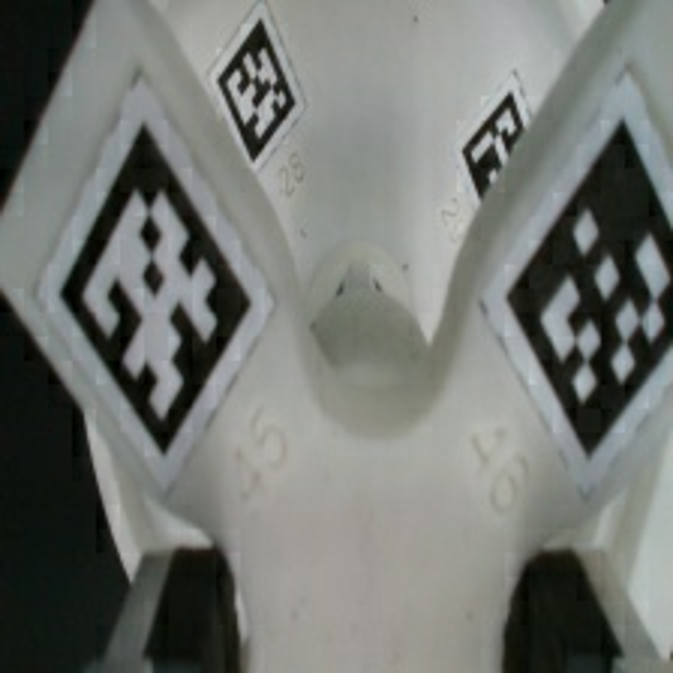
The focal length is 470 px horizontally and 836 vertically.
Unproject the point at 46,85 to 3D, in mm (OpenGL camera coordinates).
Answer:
(-110, 51, -177)

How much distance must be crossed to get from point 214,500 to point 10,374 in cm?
17.6

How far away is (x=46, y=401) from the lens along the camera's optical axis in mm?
193

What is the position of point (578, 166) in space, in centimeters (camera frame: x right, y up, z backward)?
(2.6, 1.0, -5.2)

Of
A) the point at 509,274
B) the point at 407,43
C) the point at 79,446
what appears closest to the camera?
the point at 509,274

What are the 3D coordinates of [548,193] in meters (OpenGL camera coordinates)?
(0.023, 0.009, -0.053)

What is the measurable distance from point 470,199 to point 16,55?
16.7 centimetres

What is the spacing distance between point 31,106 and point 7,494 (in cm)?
9.2

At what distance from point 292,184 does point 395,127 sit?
0.032 m

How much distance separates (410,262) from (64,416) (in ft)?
0.478

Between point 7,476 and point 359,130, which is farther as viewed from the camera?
point 7,476

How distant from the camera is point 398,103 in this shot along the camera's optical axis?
13.9 cm

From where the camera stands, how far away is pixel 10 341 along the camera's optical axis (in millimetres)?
190

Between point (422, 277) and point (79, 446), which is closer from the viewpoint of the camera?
point (422, 277)

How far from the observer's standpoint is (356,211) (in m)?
0.144

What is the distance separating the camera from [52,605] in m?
0.205

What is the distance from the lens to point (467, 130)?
0.139 meters

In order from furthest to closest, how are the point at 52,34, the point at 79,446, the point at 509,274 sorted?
the point at 79,446 > the point at 52,34 > the point at 509,274

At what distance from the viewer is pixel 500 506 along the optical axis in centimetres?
6.1

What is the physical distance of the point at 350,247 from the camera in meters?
0.143

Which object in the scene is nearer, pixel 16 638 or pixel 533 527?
pixel 533 527

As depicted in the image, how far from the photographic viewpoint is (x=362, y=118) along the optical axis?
0.459 feet

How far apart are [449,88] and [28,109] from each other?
154 millimetres
